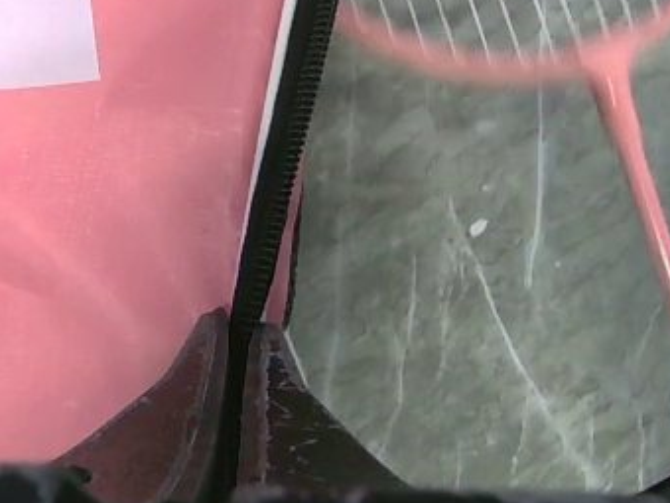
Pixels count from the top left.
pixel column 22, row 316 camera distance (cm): 17.6
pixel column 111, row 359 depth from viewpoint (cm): 17.0
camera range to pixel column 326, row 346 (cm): 28.6
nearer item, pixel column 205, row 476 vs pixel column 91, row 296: pixel column 205, row 476
